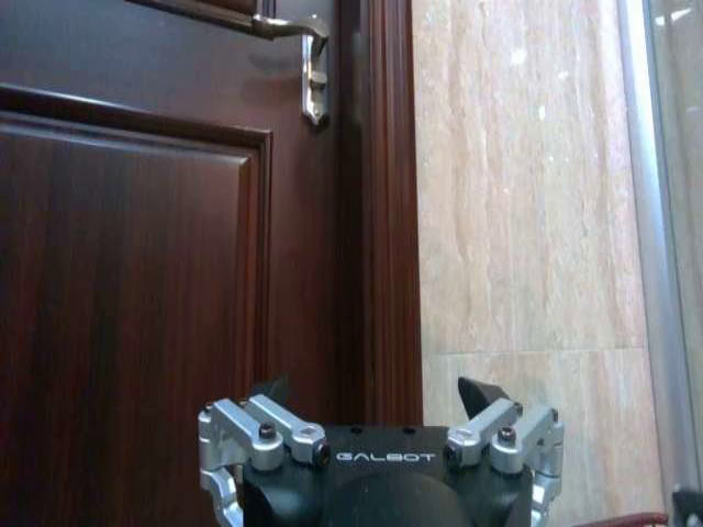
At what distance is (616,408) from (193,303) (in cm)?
69.4

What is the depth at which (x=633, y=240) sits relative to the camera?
67.8cm

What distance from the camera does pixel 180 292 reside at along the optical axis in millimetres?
498

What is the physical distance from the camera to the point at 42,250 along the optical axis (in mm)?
448

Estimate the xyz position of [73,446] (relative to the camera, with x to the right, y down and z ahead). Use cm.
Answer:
(-35.3, 16.8, 43.8)

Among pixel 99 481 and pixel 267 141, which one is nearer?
pixel 99 481

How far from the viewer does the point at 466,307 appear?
534 mm

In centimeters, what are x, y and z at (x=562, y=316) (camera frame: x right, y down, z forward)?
(33.8, 6.5, 59.5)

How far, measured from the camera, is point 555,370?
1.888ft

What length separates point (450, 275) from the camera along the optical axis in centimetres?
53.3

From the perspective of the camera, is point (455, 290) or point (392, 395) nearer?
point (392, 395)

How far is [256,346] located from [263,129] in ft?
0.827

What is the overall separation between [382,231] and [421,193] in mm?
84

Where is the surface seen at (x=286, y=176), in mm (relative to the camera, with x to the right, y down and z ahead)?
(-115, -105, 567)

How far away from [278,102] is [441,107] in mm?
258

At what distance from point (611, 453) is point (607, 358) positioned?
0.117 meters

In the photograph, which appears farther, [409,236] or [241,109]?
[241,109]

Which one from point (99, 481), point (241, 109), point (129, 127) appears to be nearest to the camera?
point (99, 481)

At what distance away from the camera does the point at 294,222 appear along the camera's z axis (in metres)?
0.563

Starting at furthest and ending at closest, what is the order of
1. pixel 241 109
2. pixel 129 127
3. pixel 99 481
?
1. pixel 241 109
2. pixel 129 127
3. pixel 99 481

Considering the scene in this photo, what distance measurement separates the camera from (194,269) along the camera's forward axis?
508 mm

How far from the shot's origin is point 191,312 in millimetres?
500

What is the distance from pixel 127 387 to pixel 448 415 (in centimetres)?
43.2
